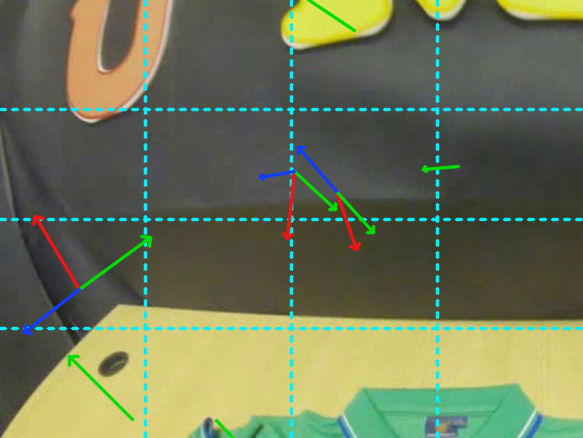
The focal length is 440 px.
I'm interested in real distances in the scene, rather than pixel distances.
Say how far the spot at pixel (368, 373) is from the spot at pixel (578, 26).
The distance from the spot at pixel (368, 373) to the spot at pixel (578, 26) is 15.9 inches.

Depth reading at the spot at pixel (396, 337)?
Measured from the camera, the spot at pixel (396, 337) is 17.4 inches away.

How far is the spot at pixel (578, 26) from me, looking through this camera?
The spot at pixel (578, 26) is at a depth of 9.7 inches.

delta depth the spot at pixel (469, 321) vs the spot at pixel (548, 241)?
From the viewpoint, the spot at pixel (469, 321) is farther than the spot at pixel (548, 241) by approximately 3.9 inches.

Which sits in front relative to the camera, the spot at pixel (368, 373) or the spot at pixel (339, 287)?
Of the spot at pixel (368, 373) and the spot at pixel (339, 287), nearest the camera position is the spot at pixel (368, 373).

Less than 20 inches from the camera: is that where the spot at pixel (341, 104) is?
Yep.

